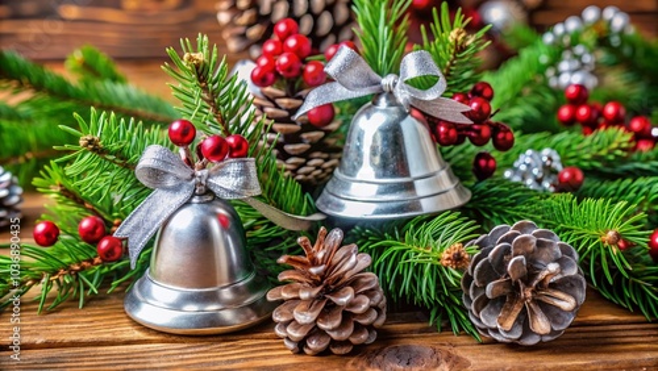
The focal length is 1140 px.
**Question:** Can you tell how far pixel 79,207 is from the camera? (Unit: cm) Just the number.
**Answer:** 57.1

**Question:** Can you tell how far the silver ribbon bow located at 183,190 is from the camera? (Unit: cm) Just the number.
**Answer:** 51.7

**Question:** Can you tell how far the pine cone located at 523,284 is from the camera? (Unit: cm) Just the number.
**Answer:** 49.7

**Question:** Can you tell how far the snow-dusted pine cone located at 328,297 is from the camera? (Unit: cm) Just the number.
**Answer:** 49.9

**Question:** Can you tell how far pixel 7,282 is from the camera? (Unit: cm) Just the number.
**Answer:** 54.0

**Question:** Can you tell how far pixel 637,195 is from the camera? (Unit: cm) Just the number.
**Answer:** 58.1

